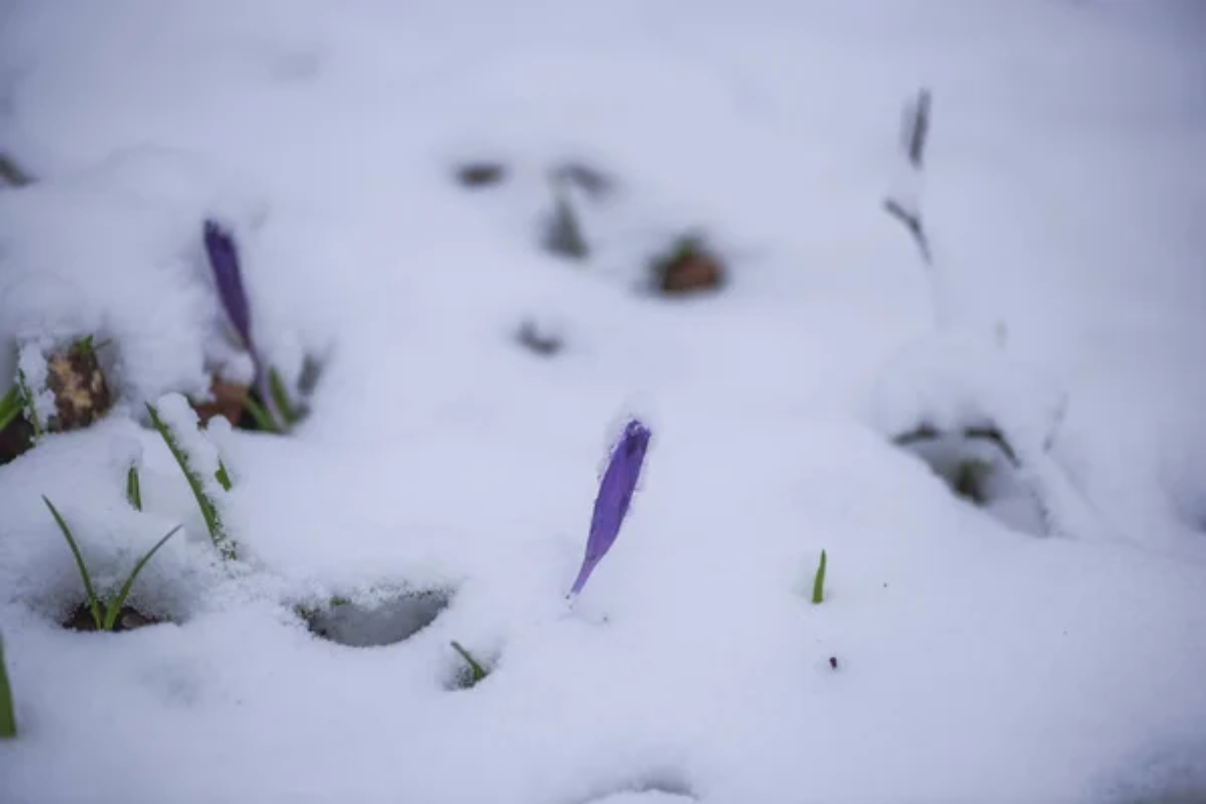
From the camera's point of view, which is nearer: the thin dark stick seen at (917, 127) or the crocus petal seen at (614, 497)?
The crocus petal.

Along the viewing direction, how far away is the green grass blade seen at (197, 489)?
About 24 cm.

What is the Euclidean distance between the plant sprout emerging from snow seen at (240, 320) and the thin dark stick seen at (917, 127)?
About 23 cm.

